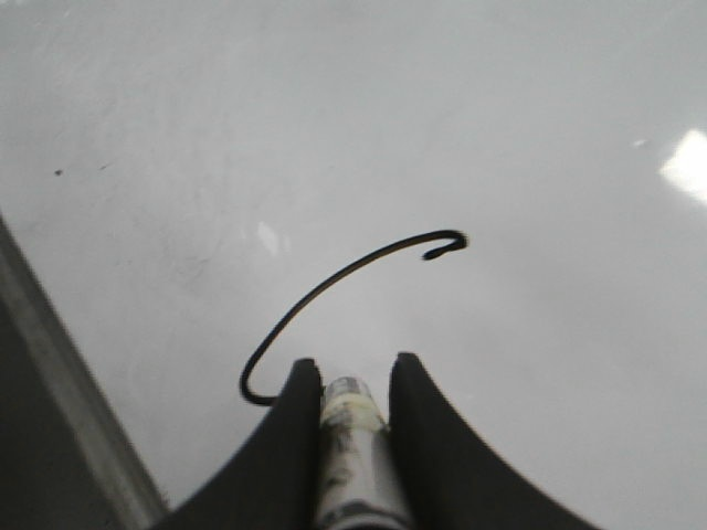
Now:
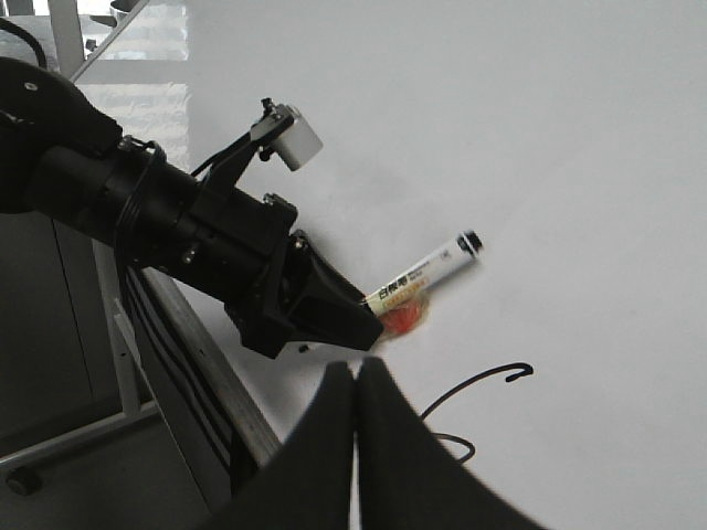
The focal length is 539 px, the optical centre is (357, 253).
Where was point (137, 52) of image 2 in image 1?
out of view
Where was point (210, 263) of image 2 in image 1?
moved
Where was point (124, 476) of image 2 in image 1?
out of view
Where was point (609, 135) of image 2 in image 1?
out of view
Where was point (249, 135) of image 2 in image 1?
moved
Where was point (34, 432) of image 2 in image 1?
out of view
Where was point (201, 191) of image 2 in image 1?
moved
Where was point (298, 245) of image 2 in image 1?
moved
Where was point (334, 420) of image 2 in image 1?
on the gripper
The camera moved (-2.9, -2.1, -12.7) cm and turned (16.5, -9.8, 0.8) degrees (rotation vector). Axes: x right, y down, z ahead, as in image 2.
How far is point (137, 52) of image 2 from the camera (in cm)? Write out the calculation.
Match in image 1: out of view, so can't triangulate
Depth by eye ≈ 73.6 cm
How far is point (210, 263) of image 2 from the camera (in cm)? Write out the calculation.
Match in image 1: it moved, so can't triangulate
Depth by eye ≈ 29.9 cm
